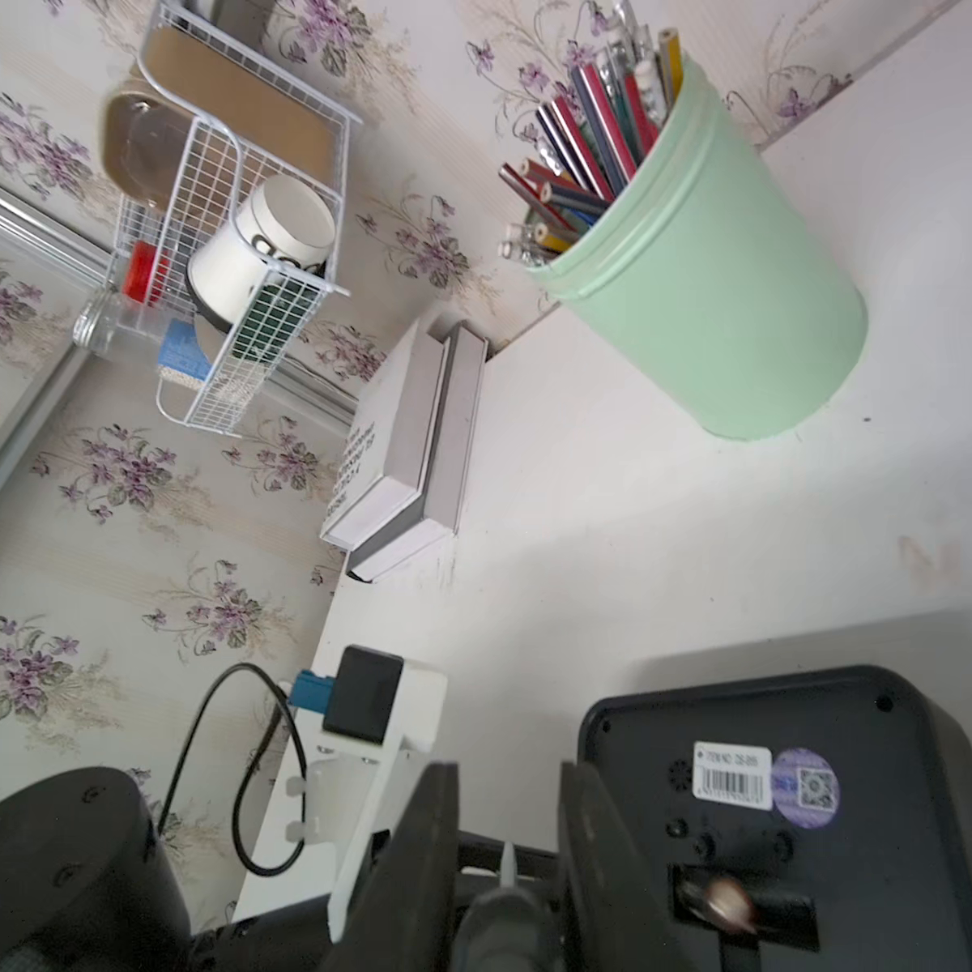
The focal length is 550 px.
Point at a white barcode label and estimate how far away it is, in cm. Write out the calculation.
Position in the image: (730, 767)
Opposite edges: (694, 772), (770, 779)
Size in the image = √((770 − 694)² + (779 − 772)²) = 76 px
Physical size ≈ 2.9 cm
Distance from the camera = focal length × physical size ÷ size in the image = 550 × 2.9 ÷ 76 = 21.0 cm
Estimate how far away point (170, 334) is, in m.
0.521
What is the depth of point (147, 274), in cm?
54.6
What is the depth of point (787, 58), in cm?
40.4
